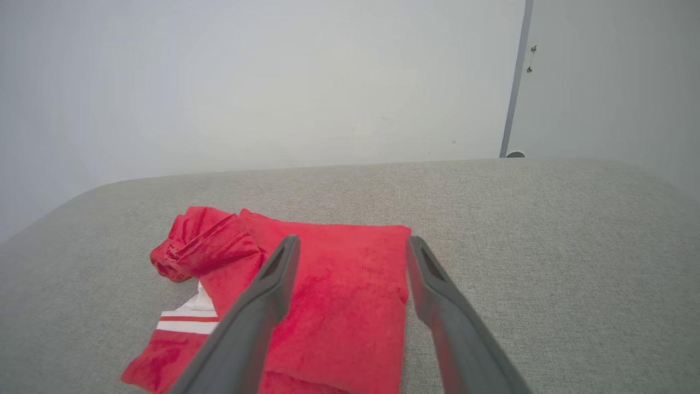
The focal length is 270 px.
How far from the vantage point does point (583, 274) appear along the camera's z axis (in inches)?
8.66

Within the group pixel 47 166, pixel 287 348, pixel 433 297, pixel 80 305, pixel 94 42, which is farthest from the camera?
pixel 47 166

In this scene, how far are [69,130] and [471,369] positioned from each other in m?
1.076

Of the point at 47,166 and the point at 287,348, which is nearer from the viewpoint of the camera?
the point at 287,348

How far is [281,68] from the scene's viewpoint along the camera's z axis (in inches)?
22.64

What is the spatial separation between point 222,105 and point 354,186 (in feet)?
1.488

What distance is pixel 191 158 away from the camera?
29.27 inches

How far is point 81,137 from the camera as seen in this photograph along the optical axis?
28.48 inches

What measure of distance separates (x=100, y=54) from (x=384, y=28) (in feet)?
2.118

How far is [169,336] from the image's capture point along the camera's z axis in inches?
8.31

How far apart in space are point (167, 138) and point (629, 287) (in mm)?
908

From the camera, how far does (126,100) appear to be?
666 millimetres

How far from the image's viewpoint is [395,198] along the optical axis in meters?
0.343

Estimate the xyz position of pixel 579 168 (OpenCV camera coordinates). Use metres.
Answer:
(0.316, -0.035, 0.365)

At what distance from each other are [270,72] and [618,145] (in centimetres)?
74.9

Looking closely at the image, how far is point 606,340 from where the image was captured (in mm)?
176

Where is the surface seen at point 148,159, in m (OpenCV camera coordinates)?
(-0.581, -0.100, 0.765)

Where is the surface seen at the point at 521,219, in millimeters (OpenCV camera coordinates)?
(181, 27, 283)

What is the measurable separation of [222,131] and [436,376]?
0.689 meters

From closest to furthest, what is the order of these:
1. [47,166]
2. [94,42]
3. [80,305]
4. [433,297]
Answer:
1. [433,297]
2. [80,305]
3. [94,42]
4. [47,166]

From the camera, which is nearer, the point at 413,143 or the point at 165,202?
the point at 165,202

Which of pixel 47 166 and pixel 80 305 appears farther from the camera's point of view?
pixel 47 166

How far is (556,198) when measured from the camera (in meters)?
0.308
